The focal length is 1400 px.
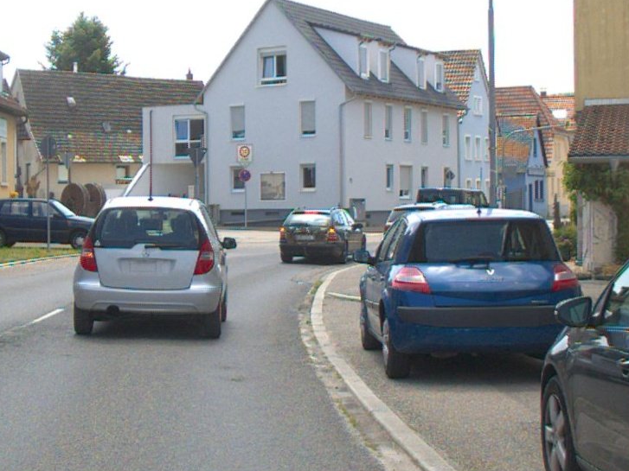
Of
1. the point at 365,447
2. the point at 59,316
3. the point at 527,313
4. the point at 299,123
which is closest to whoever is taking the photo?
the point at 365,447

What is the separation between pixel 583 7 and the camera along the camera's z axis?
31.6 meters

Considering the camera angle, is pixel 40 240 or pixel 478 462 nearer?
pixel 478 462

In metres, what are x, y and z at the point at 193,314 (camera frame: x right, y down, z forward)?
(-1.39, 0.86, 15.92)

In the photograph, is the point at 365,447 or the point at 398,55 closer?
the point at 365,447

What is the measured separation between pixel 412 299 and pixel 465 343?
58 centimetres

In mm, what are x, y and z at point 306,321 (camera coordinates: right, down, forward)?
(-113, 1112, 18888)

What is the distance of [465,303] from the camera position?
12.1 metres

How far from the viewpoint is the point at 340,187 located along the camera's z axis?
6988 cm

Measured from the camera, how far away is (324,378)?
12834 millimetres

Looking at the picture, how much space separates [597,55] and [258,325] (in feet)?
52.4

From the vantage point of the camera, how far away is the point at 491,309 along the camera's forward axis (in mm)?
12132

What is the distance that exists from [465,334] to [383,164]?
62.0m

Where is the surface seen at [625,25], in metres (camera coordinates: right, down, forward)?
(6.75, -4.39, 31.40)

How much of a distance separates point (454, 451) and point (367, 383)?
341cm

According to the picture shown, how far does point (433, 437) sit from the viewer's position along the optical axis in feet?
30.8

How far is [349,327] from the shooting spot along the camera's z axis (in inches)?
703

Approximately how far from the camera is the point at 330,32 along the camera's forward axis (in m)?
72.4

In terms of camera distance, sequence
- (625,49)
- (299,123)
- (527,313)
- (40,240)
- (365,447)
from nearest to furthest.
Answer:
(365,447) < (527,313) < (625,49) < (40,240) < (299,123)

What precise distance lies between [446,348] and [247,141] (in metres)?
61.3

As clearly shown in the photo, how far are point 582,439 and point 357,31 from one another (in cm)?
6501

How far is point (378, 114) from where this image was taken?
7347 centimetres

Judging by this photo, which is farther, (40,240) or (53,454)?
(40,240)
